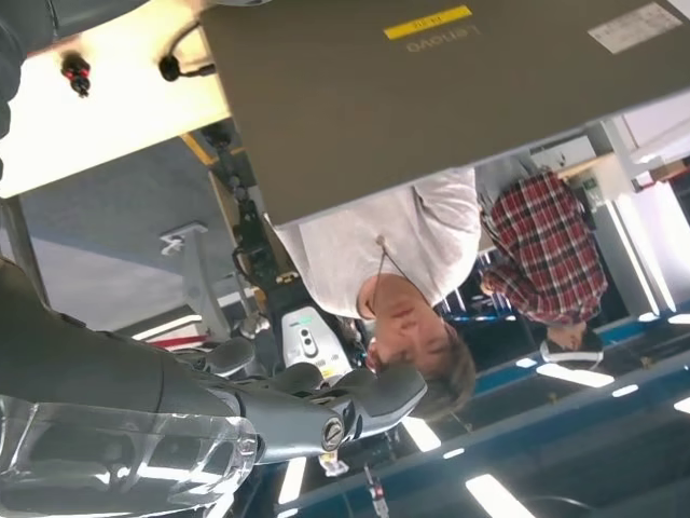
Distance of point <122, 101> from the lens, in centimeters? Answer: That's 48.5cm.
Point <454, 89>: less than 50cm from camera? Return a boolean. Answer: True
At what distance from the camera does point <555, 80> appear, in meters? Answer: About 0.343m from the camera.
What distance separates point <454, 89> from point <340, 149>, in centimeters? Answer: Straight line: 9.8cm.
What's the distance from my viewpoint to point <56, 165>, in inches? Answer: Depth: 21.8in.
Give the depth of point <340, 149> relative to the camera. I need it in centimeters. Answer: The camera is 32.3cm from point <340, 149>.
